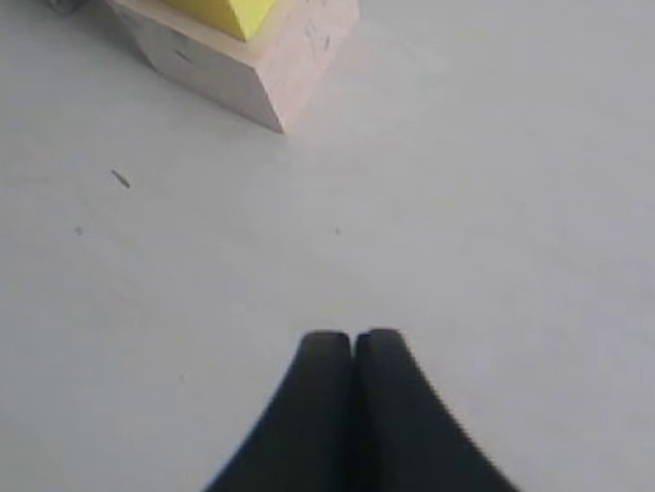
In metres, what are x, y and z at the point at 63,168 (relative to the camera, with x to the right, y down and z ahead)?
(-0.136, -0.040, 0.447)

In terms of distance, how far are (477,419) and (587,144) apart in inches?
5.50

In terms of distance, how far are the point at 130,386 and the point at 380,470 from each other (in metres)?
0.343

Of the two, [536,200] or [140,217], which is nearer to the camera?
[536,200]

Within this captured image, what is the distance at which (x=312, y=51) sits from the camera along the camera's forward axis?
41.1cm

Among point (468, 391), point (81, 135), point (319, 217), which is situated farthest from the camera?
point (81, 135)

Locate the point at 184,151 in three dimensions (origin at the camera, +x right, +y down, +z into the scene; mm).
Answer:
(-73, -48, 440)

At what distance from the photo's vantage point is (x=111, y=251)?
1.417 ft

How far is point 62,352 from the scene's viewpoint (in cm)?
42.1

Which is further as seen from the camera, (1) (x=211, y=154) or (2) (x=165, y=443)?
(1) (x=211, y=154)

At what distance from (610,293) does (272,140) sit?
17.7cm

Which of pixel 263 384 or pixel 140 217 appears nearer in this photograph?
pixel 263 384

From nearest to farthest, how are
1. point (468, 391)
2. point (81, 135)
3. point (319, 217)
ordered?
point (468, 391), point (319, 217), point (81, 135)

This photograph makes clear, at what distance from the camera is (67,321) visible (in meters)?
0.425

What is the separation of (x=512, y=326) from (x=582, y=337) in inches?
1.20

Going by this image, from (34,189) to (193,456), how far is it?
159mm

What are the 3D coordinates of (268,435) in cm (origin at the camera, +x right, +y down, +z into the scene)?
(-0.6, 1.9, 9.1)

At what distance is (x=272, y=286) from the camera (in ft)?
1.362

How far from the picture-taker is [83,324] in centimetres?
42.3

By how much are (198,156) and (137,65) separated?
0.065 metres

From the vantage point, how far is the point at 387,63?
43.7 centimetres

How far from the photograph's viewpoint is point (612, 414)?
1.244 ft

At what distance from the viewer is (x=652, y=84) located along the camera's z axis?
41.5cm
